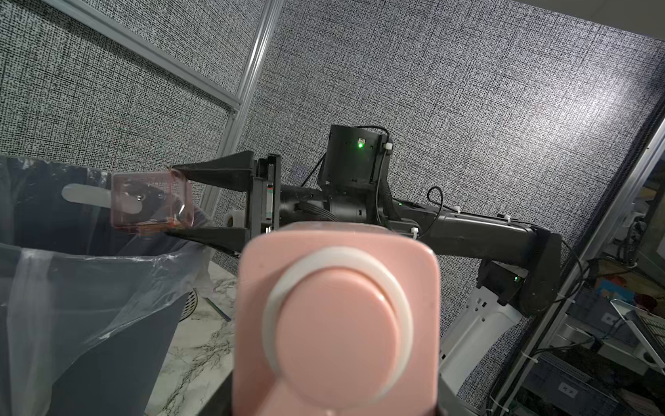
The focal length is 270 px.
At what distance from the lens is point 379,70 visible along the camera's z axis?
2.413ft

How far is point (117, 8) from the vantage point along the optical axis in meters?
0.491

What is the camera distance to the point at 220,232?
0.231 meters

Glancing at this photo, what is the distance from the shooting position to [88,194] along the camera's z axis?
328 millimetres

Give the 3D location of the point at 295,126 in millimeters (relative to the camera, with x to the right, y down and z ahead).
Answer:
(-111, -226, 804)

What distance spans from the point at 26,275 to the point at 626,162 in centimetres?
95.8

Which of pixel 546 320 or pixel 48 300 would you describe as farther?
pixel 546 320

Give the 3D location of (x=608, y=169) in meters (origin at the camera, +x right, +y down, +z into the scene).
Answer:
(0.616, -0.081, 0.609)

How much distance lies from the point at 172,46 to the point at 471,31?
2.312 feet

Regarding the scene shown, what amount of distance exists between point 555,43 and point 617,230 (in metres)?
0.414

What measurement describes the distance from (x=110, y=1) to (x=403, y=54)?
631 millimetres

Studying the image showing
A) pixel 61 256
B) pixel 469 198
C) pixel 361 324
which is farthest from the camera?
pixel 469 198

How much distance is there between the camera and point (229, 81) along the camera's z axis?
78.0cm

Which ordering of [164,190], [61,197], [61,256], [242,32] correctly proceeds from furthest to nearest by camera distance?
1. [242,32]
2. [61,197]
3. [164,190]
4. [61,256]

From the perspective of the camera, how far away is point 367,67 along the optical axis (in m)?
0.744

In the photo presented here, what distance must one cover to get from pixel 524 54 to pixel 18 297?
2.954 ft

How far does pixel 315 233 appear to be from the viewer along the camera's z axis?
6.8cm

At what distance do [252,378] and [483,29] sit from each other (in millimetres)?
840

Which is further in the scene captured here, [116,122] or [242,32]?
[242,32]

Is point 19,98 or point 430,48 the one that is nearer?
point 19,98

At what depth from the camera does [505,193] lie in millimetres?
665

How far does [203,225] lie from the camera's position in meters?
0.249

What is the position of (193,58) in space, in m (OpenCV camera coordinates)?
(-0.341, -0.342, 0.656)
